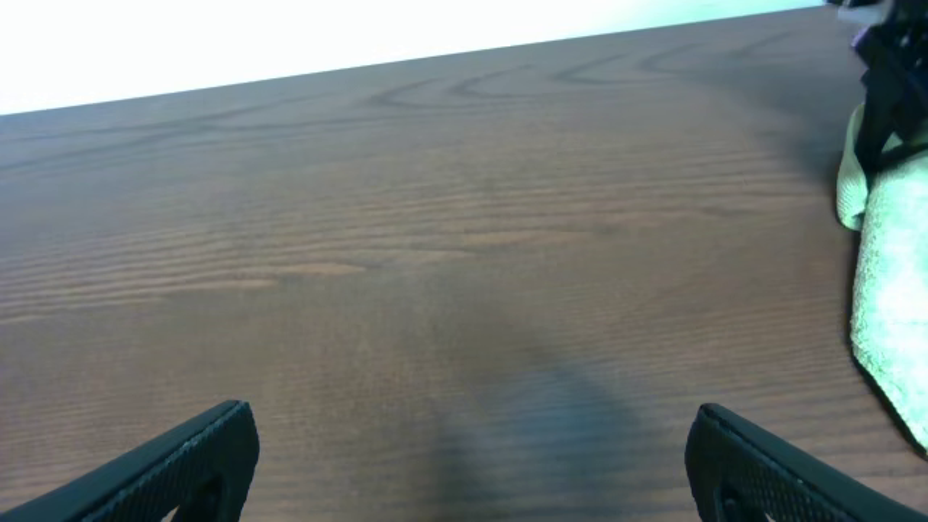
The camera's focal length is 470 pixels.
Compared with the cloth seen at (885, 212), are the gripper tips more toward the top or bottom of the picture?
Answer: bottom
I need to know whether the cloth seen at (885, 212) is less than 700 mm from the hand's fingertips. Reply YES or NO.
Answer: YES
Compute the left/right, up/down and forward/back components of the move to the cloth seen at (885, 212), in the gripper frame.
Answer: right by 260 mm; down by 28 mm; forward by 204 mm
